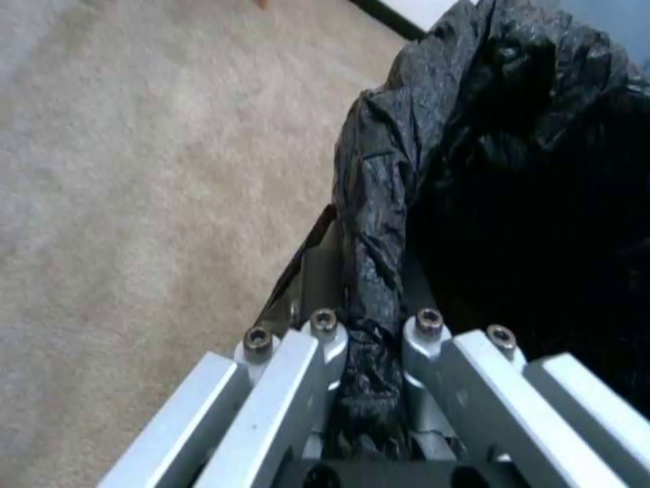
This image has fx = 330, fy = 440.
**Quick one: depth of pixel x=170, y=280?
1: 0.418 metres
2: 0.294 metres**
1

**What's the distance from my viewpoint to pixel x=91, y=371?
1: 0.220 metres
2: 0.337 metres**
2

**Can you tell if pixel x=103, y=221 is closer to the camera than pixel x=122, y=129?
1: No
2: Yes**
2

